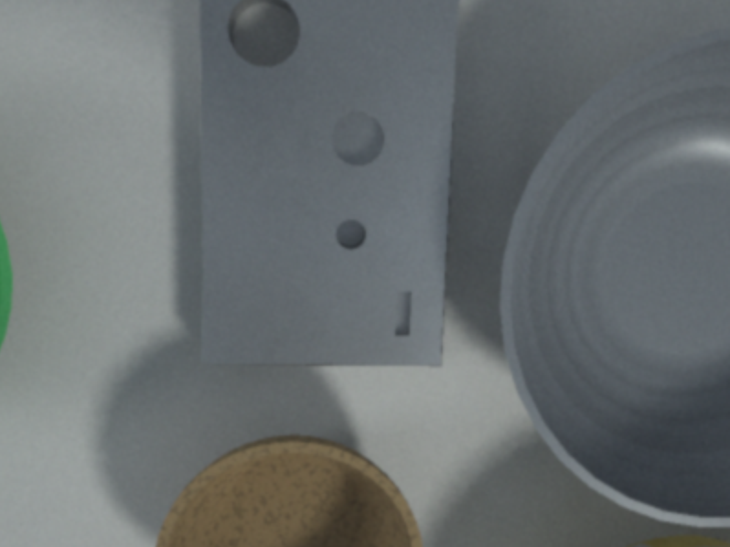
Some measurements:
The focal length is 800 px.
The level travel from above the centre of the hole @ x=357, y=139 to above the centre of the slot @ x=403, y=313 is 55 millimetres.
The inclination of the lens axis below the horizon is 80 degrees.
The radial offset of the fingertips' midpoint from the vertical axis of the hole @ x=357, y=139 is 83 millimetres.
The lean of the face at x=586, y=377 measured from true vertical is 53 degrees.
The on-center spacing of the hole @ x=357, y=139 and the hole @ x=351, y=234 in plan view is 29 millimetres.
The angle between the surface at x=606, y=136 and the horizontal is 45 degrees.
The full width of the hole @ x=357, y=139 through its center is 16 millimetres.
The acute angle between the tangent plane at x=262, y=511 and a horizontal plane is 0 degrees.
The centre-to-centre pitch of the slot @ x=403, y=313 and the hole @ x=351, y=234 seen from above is 30 millimetres.
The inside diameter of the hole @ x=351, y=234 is 9 millimetres.
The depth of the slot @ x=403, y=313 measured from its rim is 3 millimetres.
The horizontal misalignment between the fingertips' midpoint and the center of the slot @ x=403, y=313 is 33 millimetres.
